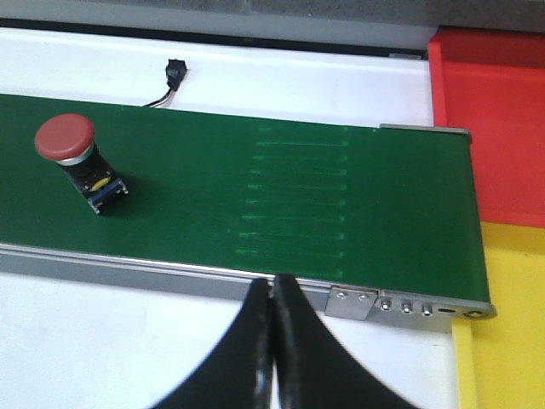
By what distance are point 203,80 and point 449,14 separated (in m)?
0.28

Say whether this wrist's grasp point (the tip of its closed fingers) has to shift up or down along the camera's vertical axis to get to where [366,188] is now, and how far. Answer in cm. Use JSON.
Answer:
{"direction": "up", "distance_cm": 3.7}

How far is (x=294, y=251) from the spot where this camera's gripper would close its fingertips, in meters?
0.19

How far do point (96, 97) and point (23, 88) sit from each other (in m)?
0.09

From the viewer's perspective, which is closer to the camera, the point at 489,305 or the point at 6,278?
the point at 489,305

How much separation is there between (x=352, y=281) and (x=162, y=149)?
194mm

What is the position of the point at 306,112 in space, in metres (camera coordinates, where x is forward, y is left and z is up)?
(0.466, -0.034, 0.093)

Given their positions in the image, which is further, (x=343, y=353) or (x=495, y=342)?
(x=495, y=342)

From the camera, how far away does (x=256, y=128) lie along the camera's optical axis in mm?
368

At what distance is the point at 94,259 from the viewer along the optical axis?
0.31 m

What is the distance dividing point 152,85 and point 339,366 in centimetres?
47.7

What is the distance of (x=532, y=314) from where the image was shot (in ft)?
1.12

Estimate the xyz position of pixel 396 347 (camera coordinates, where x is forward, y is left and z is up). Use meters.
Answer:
(0.338, -0.097, -0.122)

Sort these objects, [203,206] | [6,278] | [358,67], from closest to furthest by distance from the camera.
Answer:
[203,206] → [6,278] → [358,67]

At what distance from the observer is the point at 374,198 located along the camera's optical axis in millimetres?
328

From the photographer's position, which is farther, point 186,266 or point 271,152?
point 271,152

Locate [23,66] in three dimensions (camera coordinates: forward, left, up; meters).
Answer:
(0.515, 0.309, 0.159)

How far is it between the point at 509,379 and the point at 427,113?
0.27 meters

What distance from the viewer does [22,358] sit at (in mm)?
343

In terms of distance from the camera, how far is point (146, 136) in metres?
0.37

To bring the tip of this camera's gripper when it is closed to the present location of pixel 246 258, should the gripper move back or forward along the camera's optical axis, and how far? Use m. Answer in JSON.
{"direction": "forward", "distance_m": 0.189}

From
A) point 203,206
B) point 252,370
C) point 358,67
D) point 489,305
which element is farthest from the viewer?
point 358,67

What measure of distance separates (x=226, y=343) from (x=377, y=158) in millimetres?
287

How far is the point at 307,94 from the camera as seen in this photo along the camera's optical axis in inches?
18.89

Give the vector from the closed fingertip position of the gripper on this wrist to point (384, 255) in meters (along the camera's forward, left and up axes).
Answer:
(0.186, -0.078, -0.011)

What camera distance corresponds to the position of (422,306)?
289 millimetres

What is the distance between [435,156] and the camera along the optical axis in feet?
1.13
